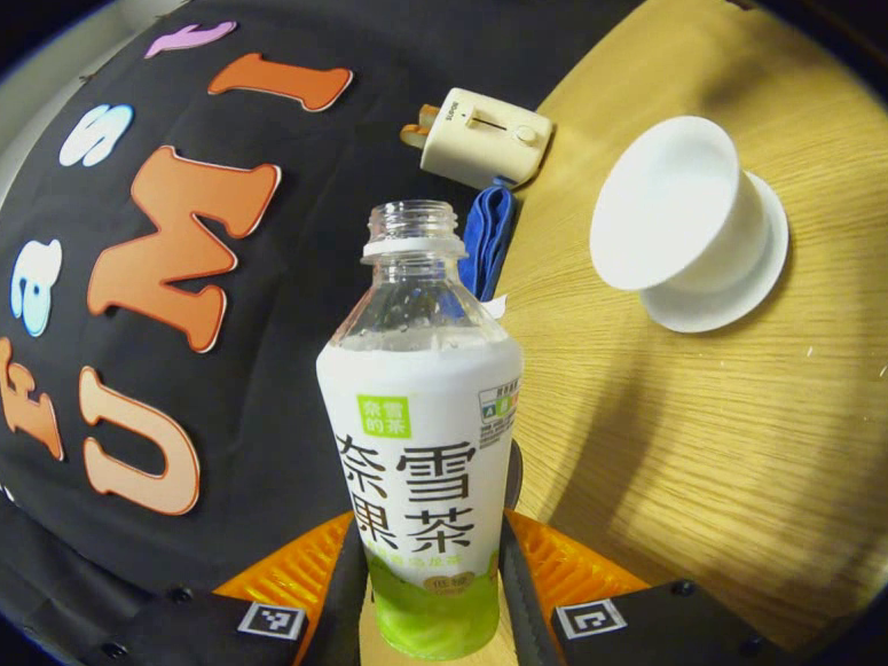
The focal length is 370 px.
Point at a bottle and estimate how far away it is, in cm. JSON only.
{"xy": [419, 363], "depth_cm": 8.2}
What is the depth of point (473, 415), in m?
0.09
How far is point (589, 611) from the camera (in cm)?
6.3
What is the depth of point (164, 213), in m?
0.45
